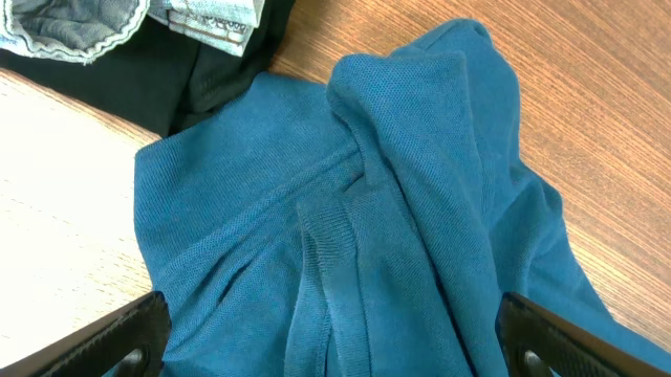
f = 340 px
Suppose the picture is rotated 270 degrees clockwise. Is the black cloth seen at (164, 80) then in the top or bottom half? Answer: bottom
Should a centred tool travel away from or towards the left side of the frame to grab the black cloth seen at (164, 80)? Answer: towards
